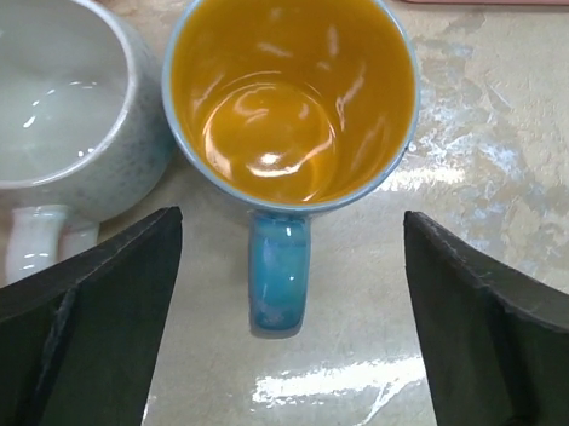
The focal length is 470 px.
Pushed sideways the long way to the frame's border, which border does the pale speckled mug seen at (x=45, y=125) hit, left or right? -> Right
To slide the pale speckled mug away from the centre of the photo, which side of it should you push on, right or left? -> Right
